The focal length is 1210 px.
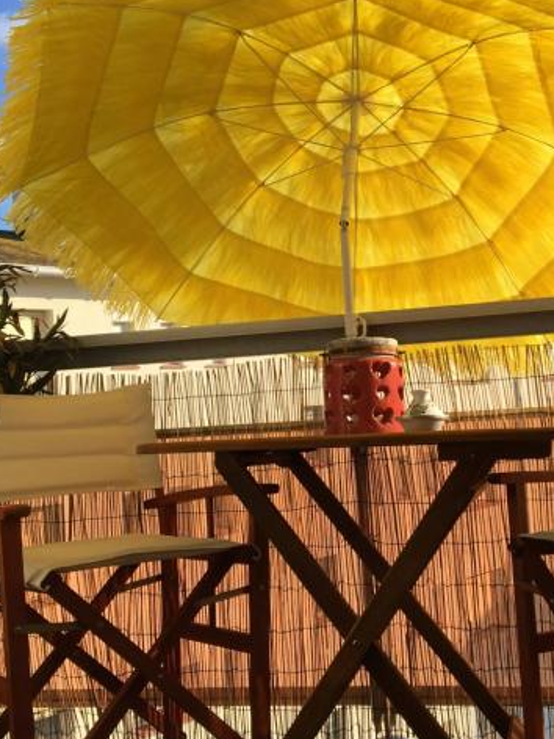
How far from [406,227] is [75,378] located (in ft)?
3.84

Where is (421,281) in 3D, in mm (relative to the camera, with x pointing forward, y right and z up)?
(3922, 469, 286)

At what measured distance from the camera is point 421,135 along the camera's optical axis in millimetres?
3860

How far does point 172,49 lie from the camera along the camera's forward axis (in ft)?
12.2

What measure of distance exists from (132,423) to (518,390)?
1.12 m

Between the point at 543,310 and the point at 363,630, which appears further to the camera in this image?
the point at 543,310

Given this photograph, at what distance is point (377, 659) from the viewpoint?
2401 mm

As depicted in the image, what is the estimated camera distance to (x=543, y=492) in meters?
3.52

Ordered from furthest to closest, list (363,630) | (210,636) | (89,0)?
1. (89,0)
2. (210,636)
3. (363,630)

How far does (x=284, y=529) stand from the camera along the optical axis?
2427mm

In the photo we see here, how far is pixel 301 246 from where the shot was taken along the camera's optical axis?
13.0 feet

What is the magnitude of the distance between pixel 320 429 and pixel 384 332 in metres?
0.36

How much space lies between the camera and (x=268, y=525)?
2423mm

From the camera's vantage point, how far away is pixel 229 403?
376 centimetres

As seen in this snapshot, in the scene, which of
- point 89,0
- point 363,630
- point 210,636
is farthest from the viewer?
point 89,0

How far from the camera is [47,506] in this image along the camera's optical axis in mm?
3801

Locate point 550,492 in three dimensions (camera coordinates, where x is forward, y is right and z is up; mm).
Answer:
(3517, 800, -360)

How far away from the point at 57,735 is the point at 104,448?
0.99m

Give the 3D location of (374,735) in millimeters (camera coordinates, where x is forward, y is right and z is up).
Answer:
(3408, 276, -1033)

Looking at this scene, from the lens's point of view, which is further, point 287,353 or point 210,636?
point 287,353

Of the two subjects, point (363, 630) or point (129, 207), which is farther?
point (129, 207)

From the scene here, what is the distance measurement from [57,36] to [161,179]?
53cm

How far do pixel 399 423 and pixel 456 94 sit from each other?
1493mm
